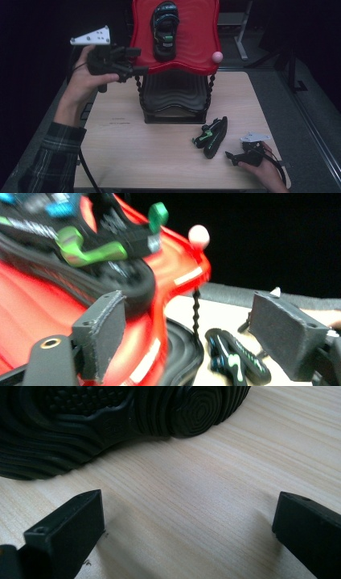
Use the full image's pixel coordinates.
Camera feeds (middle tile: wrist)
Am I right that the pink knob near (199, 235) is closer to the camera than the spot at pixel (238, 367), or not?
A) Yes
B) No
A)
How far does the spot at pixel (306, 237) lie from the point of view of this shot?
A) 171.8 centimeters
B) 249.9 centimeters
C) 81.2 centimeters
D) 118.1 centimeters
D)
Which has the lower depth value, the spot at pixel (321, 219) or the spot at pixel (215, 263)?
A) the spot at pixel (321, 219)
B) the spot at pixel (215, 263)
A)
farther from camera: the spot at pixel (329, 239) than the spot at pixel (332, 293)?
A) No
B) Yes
A)
